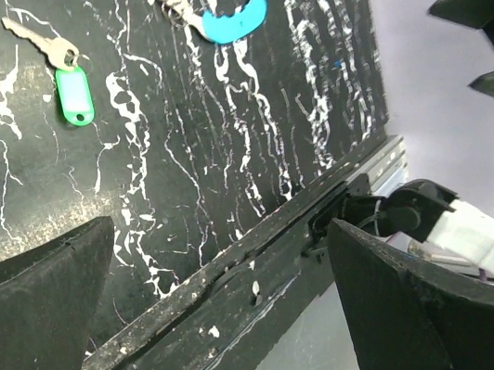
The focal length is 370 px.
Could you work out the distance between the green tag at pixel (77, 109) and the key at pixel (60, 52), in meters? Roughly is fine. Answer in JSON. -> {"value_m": 0.04}
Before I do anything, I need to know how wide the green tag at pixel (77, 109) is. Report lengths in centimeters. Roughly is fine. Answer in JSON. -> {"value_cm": 2}
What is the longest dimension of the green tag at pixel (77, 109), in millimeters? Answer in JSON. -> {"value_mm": 41}
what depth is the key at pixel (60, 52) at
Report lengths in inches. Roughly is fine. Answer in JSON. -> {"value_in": 11}
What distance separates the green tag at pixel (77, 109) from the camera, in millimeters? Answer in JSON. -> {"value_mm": 269}
